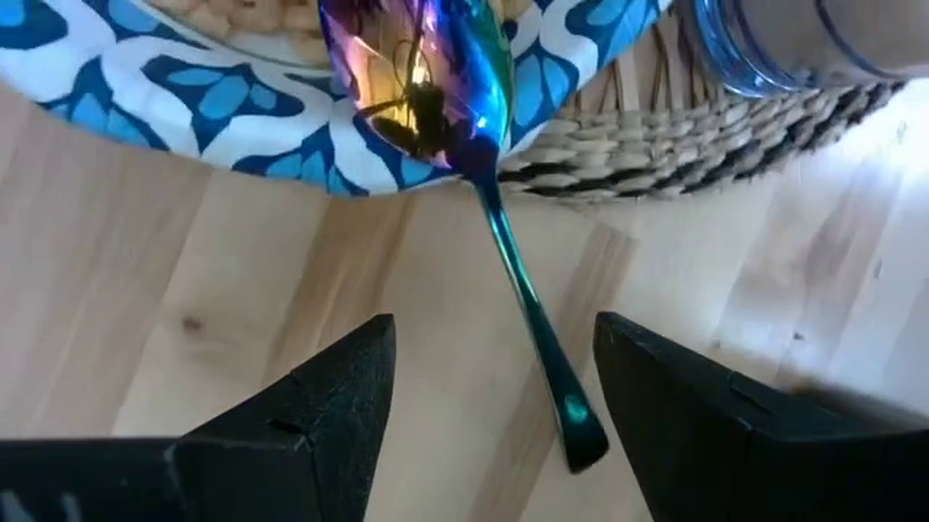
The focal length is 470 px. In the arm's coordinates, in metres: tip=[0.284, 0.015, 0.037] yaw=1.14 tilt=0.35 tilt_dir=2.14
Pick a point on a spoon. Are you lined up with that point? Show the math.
Spoon: at (495, 222)
Spot straight below the gripper: (468, 308)
Gap right in the picture ≈ 0.007 m
Gap up in the picture ≈ 0.028 m
Picture right, in the arm's axes = (cos(yaw), sin(yaw)) = (cos(1.14), sin(1.14)) = (0.418, 0.909)
Picture up, in the arm's axes = (-sin(yaw), cos(yaw)) = (-0.909, 0.418)
Move = gap right × picture right + gap up × picture up = 0.007 × (0.418, 0.909) + 0.028 × (-0.909, 0.418) = (-0.023, 0.018) m
New position = tip + move = (0.284, 0.015) + (-0.023, 0.018) = (0.261, 0.033) m
Distance to move = √((-0.023)² + 0.018²) = 0.029 m
Lined up (within 0.02 m)? 0.029 ≥ 0.02, so no
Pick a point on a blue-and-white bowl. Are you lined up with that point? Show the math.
Blue-and-white bowl: at (190, 108)
Spot straight below the gripper: (468, 308)
Gap right in the picture ≈ -0.069 m
Gap up in the picture ≈ 0.051 m
Picture right, in the arm's axes = (cos(yaw), sin(yaw)) = (cos(1.14), sin(1.14)) = (0.418, 0.909)
Picture up, in the arm's axes = (-sin(yaw), cos(yaw)) = (-0.909, 0.418)
Move = gap right × picture right + gap up × picture up = -0.069 × (0.418, 0.909) + 0.051 × (-0.909, 0.418) = (-0.075, -0.041) m
New position = tip + move = (0.284, 0.015) + (-0.075, -0.041) = (0.209, -0.026) m
Distance to move = √((-0.075)² + (-0.041)²) = 0.085 m
Lined up (within 0.02 m)? 0.085 ≥ 0.02, so no
